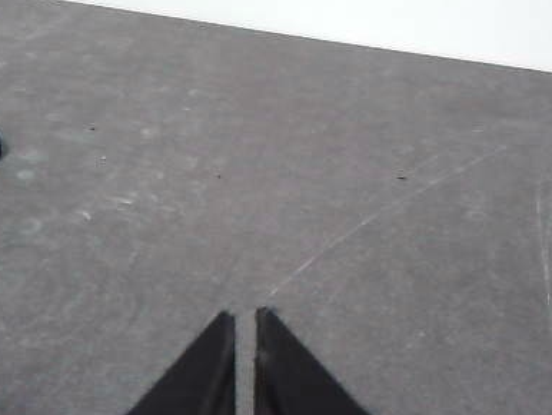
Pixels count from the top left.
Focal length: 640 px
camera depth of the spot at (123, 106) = 0.506m
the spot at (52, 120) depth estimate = 0.468m
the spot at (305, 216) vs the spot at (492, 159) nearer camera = the spot at (305, 216)
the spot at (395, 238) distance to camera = 0.402m
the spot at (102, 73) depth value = 0.554m
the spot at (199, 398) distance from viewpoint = 0.090m
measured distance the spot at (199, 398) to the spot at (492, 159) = 0.466m
